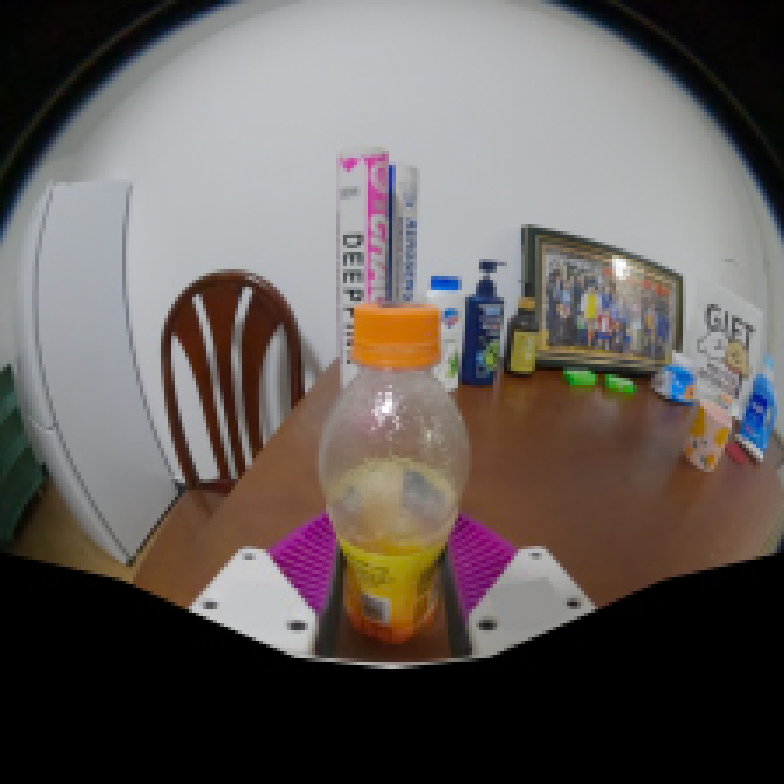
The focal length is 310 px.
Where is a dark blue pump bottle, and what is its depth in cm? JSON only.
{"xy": [484, 309], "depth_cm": 52.7}
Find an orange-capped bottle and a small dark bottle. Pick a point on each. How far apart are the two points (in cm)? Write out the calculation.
Orange-capped bottle: pixel (393, 449), depth ≈ 9.6 cm
Small dark bottle: pixel (523, 327), depth ≈ 59.2 cm
Offset across the image ≈ 31.0 cm
Depth offset = 59.2 - 9.6 = 49.6 cm
Straight-line distance = √(offset across the image² + depth offset²) = √(31.0² + 49.6²) = 58.5 cm
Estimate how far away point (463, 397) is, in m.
0.545
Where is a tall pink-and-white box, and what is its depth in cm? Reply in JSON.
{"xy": [362, 173], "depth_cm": 30.8}
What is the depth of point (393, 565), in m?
0.110
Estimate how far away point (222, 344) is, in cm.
66.2
